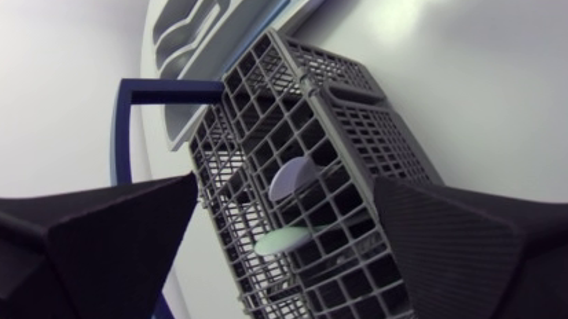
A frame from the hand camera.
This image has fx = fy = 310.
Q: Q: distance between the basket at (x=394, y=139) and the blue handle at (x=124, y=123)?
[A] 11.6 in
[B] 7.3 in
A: [B]
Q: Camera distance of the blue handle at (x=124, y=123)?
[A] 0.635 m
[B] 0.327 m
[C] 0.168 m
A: [C]
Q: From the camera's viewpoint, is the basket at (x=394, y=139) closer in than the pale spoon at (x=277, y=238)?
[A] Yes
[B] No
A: [B]
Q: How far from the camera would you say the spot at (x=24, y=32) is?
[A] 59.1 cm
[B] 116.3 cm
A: [A]
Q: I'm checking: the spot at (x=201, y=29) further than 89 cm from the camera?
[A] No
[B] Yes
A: [A]
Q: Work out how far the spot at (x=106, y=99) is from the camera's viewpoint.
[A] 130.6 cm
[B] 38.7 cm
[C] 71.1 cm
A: [C]
